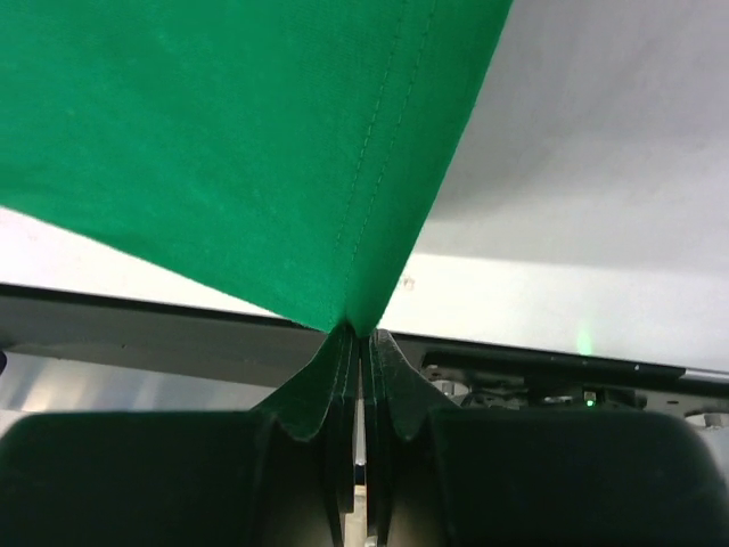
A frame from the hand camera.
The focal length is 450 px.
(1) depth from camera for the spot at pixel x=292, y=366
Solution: About 0.340 m
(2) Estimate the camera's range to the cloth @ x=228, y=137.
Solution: About 0.157 m
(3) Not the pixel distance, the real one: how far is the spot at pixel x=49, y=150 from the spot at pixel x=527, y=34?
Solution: About 0.183 m
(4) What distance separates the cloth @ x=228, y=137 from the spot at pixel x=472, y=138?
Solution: About 0.084 m
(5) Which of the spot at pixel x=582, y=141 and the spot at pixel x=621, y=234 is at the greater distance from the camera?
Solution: The spot at pixel x=621, y=234
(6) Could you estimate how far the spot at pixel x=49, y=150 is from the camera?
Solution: About 0.180 m
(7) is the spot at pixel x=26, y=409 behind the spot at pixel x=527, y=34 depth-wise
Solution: Yep
